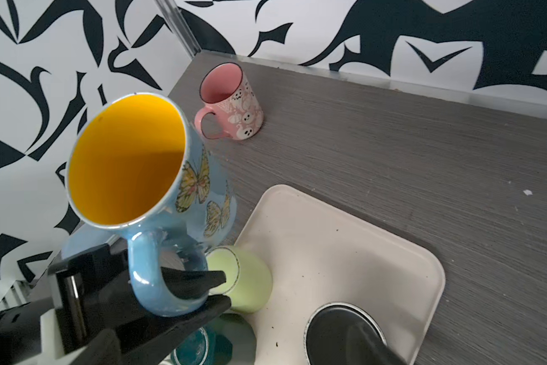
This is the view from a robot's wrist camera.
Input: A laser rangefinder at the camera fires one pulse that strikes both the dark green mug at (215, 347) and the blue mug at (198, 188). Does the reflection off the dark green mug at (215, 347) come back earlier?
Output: no
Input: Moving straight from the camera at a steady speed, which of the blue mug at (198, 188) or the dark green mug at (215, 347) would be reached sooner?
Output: the blue mug
